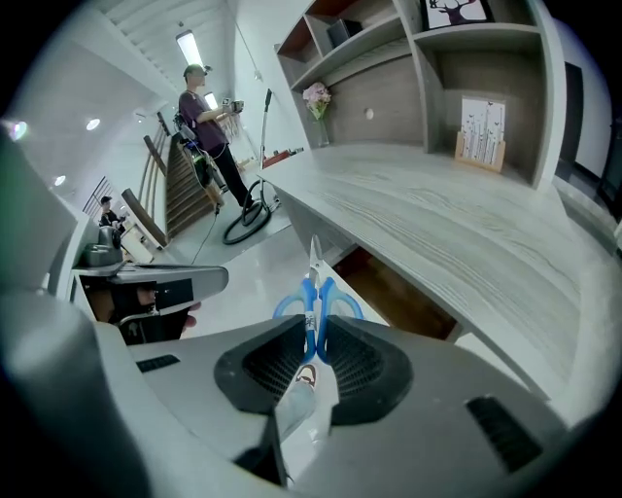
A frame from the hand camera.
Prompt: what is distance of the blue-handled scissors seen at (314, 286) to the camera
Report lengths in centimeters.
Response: 13.4 cm, roughly.

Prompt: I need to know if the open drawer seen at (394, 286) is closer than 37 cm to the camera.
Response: yep

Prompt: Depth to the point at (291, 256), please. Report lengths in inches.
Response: The depth is 46.9 in.

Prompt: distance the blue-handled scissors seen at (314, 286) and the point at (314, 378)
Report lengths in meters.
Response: About 0.690 m.

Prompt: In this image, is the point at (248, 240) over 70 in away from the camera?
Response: nope

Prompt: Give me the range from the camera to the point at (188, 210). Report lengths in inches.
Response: 88.2 in or so.

